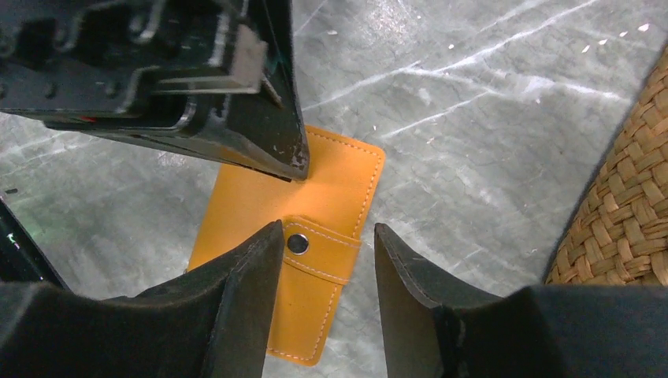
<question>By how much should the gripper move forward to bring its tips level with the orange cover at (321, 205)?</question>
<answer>0.5 in</answer>
